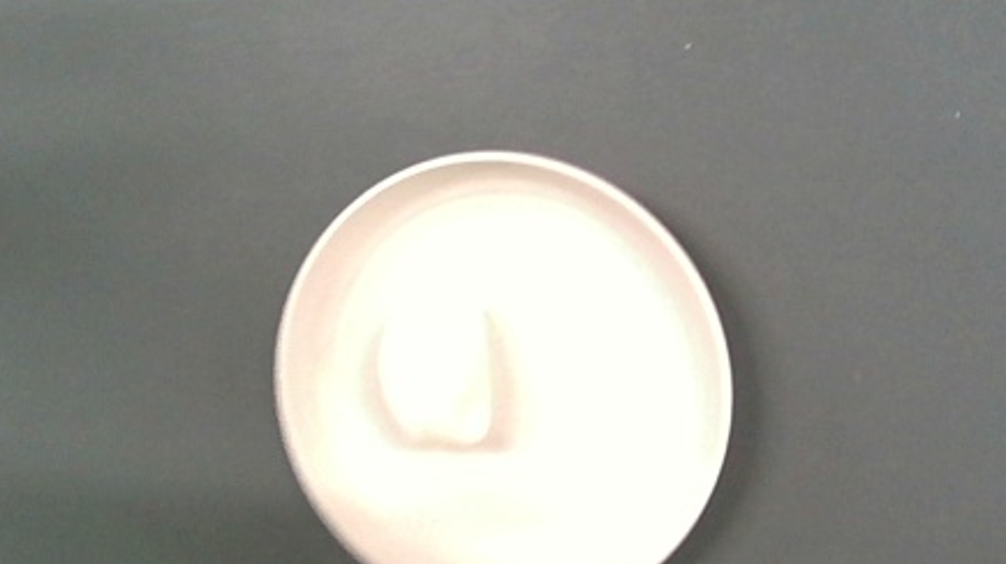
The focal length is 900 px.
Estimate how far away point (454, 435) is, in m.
0.382
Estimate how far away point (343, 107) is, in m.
0.388
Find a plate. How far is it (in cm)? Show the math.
Location: (505, 380)
Edges: (337, 220), (670, 553)
Size in the image = sqrt((670 - 337)^2 + (553 - 220)^2) = 471 px
Real size ≈ 19.6 cm
Depth = focal length * real size / size in the image = 900 * 19.6 / 471 = 37.5 cm
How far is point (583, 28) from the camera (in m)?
0.363
